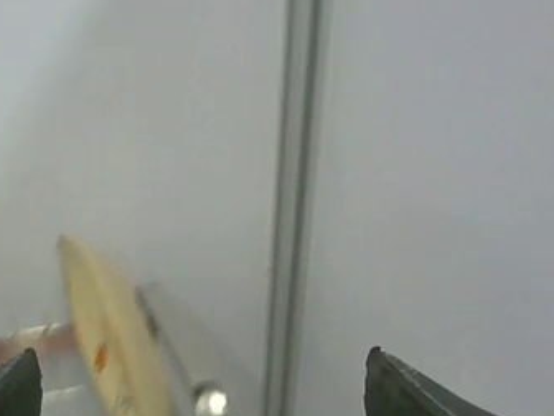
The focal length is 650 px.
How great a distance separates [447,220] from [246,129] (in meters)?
0.214

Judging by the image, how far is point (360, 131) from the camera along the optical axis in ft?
1.753

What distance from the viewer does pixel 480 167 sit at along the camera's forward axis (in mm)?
416

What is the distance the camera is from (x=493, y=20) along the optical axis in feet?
1.308

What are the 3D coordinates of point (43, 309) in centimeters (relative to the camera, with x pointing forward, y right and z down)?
(57.3, -21.6, 9.3)

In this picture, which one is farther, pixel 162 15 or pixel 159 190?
pixel 159 190

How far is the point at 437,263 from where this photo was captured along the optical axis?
461mm

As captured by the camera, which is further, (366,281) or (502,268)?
(366,281)

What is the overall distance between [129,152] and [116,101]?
0.046m

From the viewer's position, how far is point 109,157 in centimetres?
54.3

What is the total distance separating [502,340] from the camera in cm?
41.0

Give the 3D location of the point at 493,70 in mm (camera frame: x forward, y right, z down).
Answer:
(401, 126, -79)

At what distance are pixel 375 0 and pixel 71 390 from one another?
0.454 m

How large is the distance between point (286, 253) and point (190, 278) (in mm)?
97

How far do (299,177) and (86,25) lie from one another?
0.226m

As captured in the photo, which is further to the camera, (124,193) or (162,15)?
(124,193)

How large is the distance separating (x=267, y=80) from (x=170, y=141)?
10.0 cm

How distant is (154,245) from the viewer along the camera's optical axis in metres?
0.596

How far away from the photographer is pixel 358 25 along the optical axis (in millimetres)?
519

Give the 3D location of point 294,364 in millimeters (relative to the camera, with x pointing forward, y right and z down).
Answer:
(692, 19, 169)

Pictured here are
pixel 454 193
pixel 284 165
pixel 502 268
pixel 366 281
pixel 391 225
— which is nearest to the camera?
pixel 502 268

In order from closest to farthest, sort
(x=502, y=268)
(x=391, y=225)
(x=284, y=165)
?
1. (x=502, y=268)
2. (x=391, y=225)
3. (x=284, y=165)

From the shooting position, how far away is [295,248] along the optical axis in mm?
635
